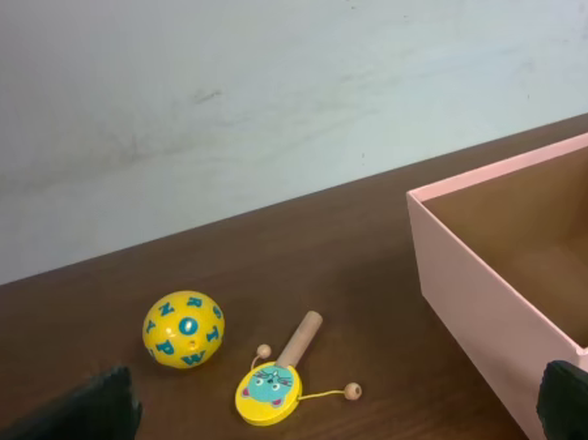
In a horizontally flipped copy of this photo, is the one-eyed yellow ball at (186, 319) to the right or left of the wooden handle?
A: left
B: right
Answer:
B
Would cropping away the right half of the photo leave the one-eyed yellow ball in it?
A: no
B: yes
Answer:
B
